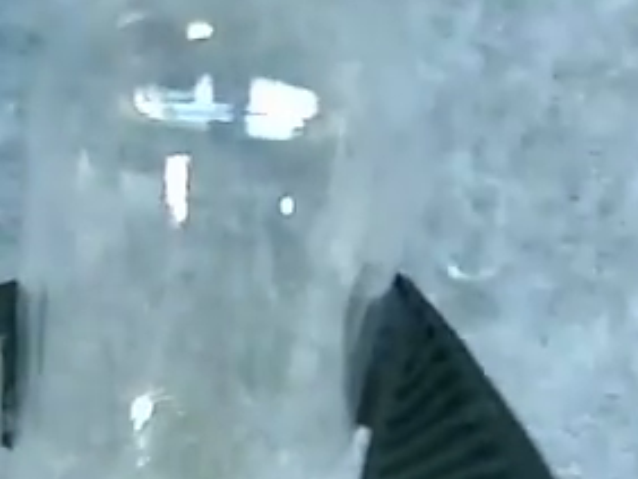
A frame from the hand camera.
camera range to the point at 80,98: 0.117 m
the point at 75,172 distance from lens: 0.120 m
the point at 469,80 depth: 0.122 m
depth reading for the point at 141,82: 0.115 m
